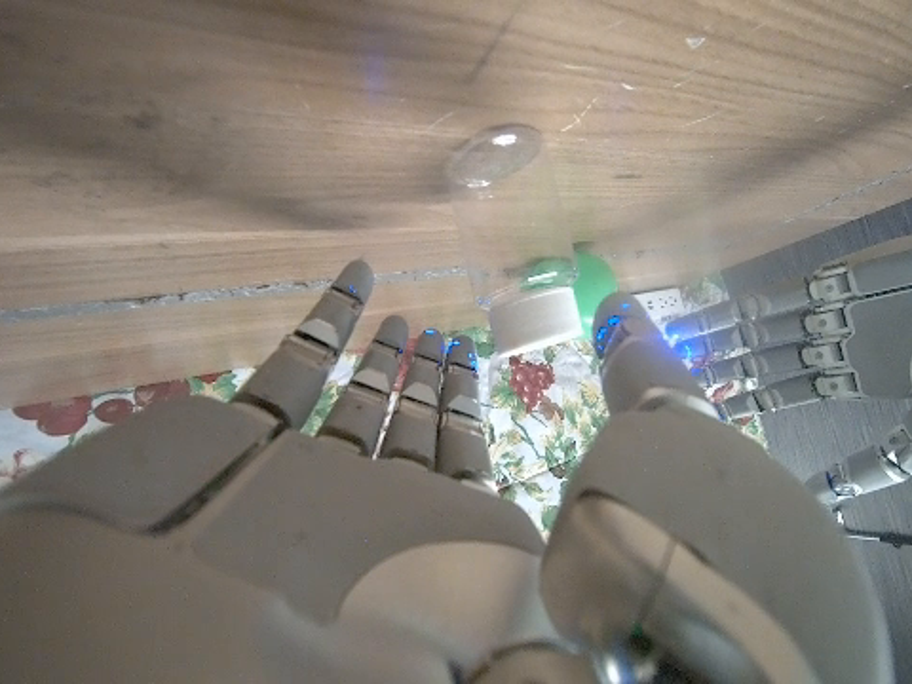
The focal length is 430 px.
Query: What is the distance between the camera and the green ball @ (597, 278)?
Result: 335 mm
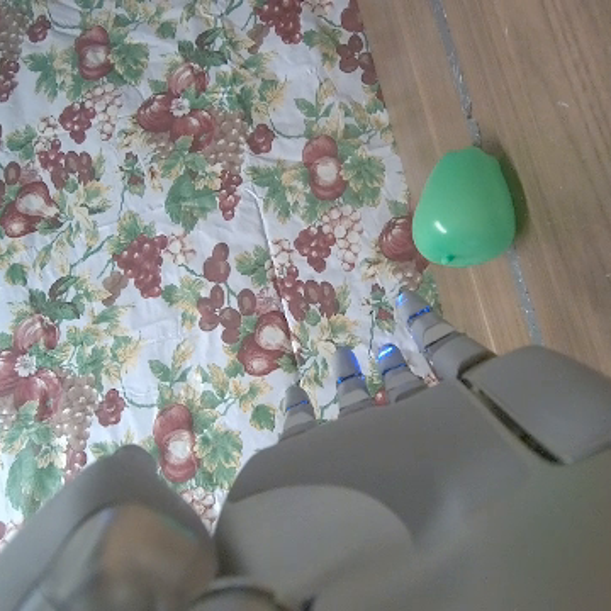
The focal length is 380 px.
Query: What is the distance between the camera and the green ball @ (462, 221)?
Result: 244 mm
